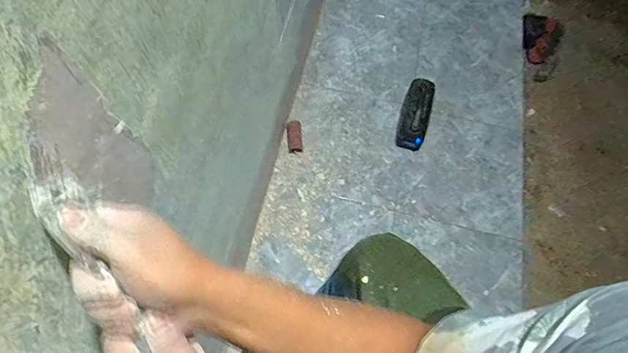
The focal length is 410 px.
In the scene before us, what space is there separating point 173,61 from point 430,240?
1009 millimetres

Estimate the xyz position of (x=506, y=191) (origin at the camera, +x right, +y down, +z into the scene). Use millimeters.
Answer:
(633, 49, 1342)

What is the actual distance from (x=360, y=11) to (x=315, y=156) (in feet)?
2.23

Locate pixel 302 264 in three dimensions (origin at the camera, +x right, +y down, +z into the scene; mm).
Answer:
(-33, 258, 1193)

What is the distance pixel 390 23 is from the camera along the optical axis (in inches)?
65.80

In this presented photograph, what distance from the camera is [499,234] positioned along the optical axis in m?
1.27

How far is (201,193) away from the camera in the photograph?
0.65 m

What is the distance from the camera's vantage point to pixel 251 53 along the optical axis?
2.555 feet

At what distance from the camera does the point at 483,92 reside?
5.011 ft

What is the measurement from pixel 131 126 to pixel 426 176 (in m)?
1.09

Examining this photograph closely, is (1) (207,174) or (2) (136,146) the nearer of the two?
(2) (136,146)

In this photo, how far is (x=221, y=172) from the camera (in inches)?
28.69

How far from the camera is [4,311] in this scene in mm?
274

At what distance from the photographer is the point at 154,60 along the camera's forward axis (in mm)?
399

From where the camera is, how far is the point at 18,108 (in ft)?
0.82

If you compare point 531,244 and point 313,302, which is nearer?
point 313,302

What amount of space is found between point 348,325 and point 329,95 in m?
1.17

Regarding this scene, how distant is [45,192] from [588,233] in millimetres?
1641

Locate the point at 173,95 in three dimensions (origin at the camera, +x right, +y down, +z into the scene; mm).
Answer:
(-158, -91, 456)

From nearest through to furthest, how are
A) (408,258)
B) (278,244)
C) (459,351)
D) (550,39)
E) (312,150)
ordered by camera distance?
(459,351), (408,258), (278,244), (312,150), (550,39)

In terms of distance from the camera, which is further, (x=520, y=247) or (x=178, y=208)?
(x=520, y=247)

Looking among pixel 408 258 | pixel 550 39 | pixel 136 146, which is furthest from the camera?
pixel 550 39

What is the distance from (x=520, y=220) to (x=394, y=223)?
425mm
